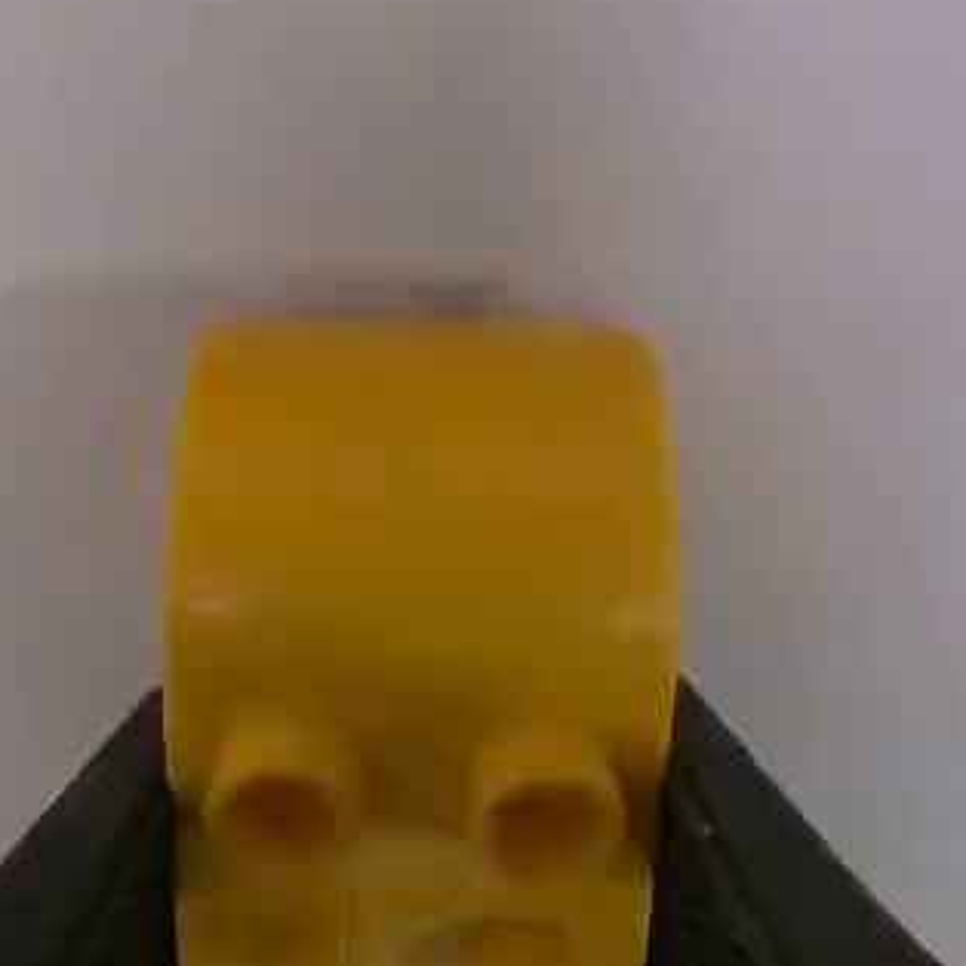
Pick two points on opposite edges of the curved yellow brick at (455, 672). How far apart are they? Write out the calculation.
Actual size: about 3.2 cm
Opposite edges: (164, 672), (678, 672)
Apparent size = 678 - 164 = 514 px
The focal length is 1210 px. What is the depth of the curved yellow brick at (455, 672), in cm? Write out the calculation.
Depth = focal length * actual size / apparent size = 1210 * 3.2 / 514 = 7.5 cm
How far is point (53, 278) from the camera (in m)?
0.097
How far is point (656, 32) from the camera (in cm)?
9.1
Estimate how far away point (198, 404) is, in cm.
8.1
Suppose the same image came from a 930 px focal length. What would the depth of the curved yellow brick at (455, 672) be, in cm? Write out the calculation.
Depth = focal length * actual size / apparent size = 930 * 3.2 / 514 = 5.8 cm
